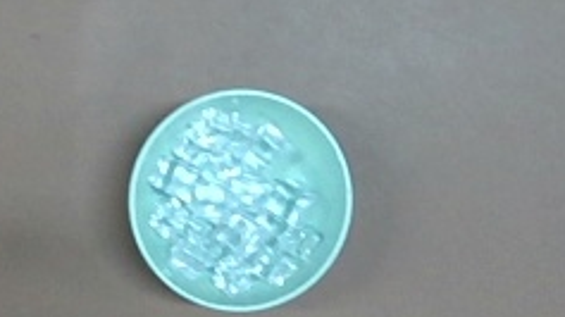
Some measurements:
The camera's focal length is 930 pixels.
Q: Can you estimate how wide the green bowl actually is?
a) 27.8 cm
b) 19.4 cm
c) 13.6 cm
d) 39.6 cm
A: c
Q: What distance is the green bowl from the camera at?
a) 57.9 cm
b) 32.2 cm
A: a
